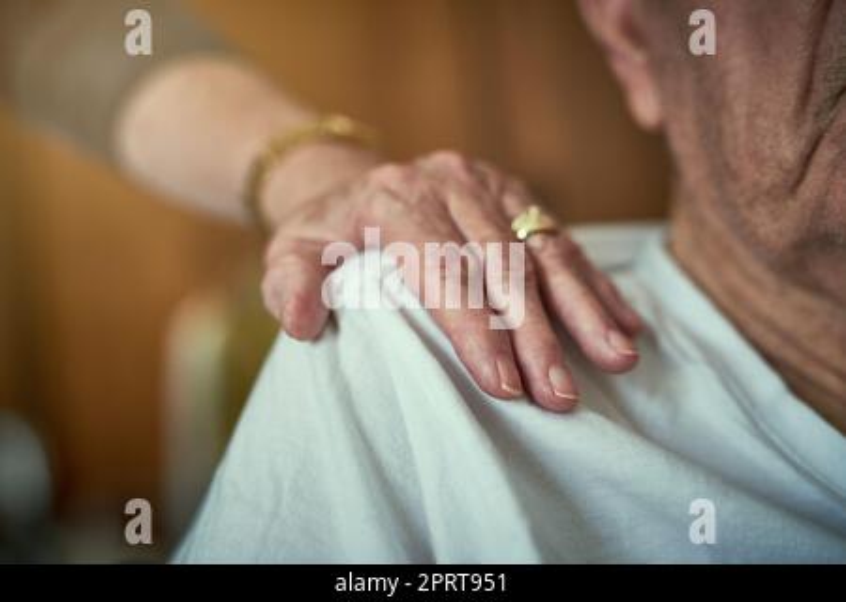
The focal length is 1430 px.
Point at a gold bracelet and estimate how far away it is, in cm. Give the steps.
Pixel: (294, 142)
Opposite edges: (245, 192), (352, 119)
Size in pixels = sqrt((352 - 245)**2 + (192 - 119)**2) = 130 px
Actual size ~ 6.2 cm
Depth = focal length * actual size / size in pixels = 1430 * 6.2 / 130 = 68.2 cm
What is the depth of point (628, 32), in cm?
61.5
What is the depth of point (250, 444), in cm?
51.9
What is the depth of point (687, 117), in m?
0.585
